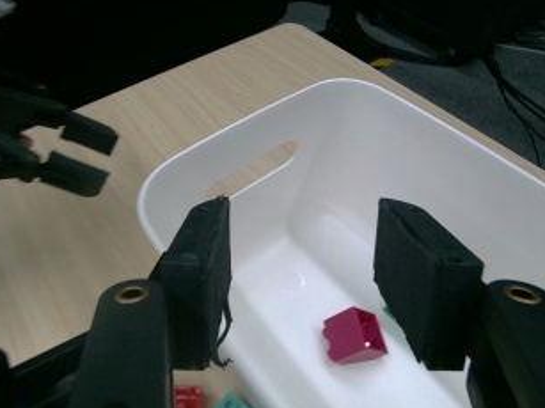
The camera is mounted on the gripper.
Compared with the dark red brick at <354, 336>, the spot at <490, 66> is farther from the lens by 133 centimeters.
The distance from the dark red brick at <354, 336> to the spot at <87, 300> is 22 centimeters.
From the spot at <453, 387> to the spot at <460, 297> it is 25 centimeters.
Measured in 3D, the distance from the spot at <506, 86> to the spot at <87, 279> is 171 centimeters.
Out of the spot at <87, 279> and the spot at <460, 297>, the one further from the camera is the spot at <87, 279>.
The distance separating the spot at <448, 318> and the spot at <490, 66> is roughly 186 centimeters.
